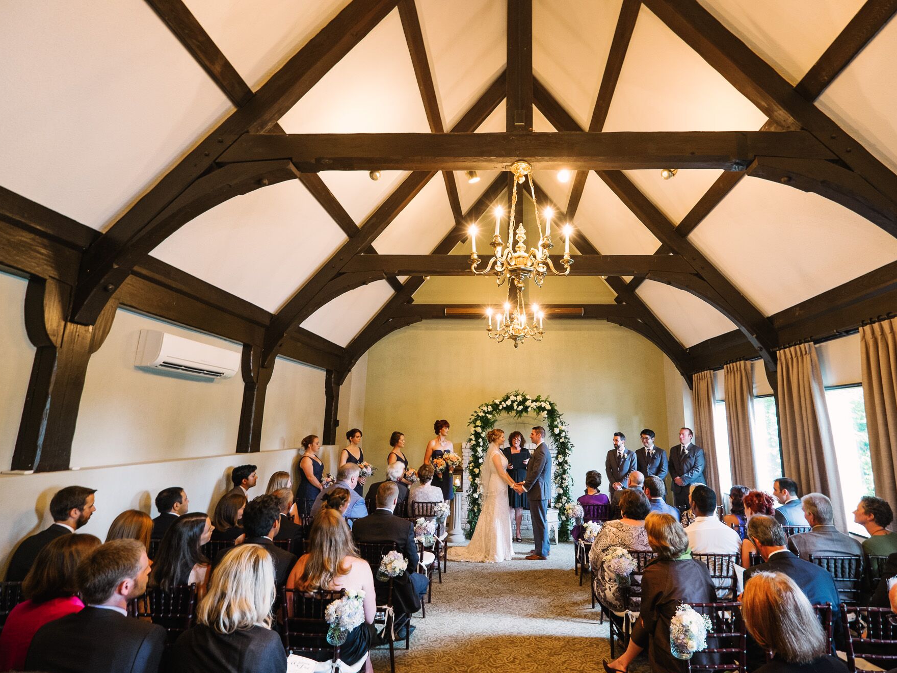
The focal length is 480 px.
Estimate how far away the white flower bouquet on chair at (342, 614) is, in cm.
247.1
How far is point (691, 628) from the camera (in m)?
2.318
